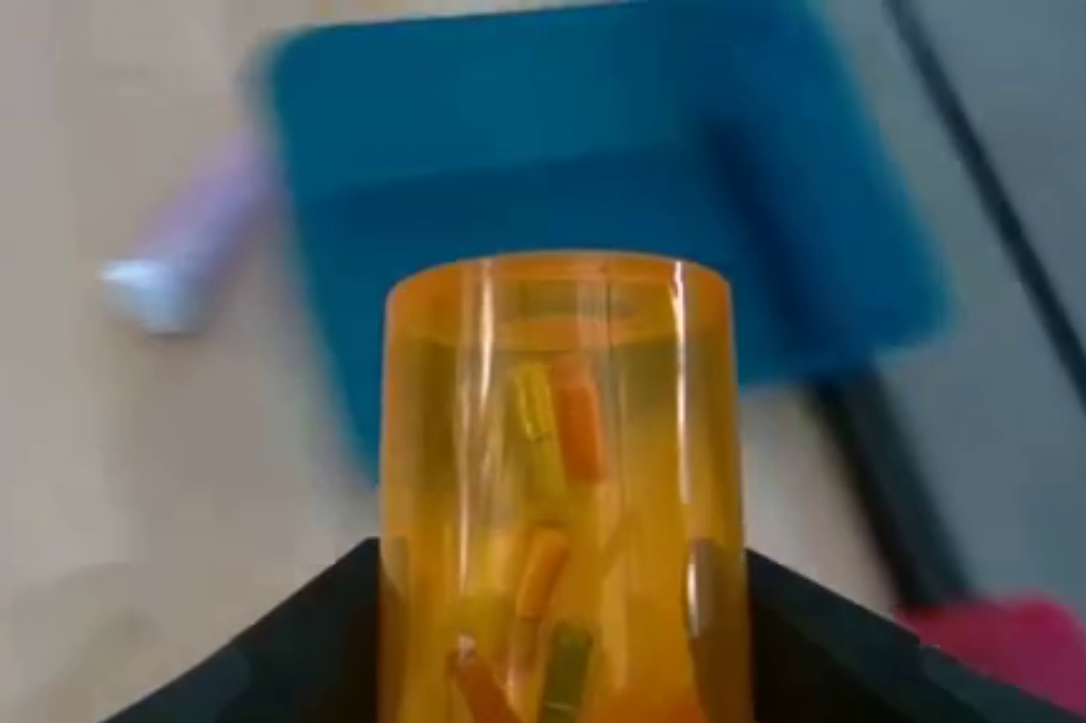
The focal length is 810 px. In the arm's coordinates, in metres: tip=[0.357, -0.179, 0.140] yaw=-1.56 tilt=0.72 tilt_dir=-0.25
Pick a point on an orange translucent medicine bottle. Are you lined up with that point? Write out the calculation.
Orange translucent medicine bottle: at (560, 479)
Where the gripper would land if it went straight down: (535, 588)
Error right in the image: about -0.009 m (measured parallel to the ground, though from here the point appears right of the landing spot)
Error up in the image: about 0.005 m
Image right, in the arm's axes = (cos(yaw), sin(yaw)) = (cos(-1.56), sin(-1.56)) = (0.011, -1.000)
Image up, in the arm's axes = (-sin(yaw), cos(yaw)) = (1.000, 0.011)
Move = error right * image right + error up * image up = -0.009 * (0.011, -1.000) + 0.005 * (1.000, 0.011) = (0.005, 0.009) m
Goal = tip + move = (0.357, -0.179) + (0.005, 0.009) = (0.362, -0.170) m
Length of the move = sqrt(0.005^2 + 0.009^2) = 0.010 m
Lined up (within 0.02 m)? 0.010 < 0.02, so yes
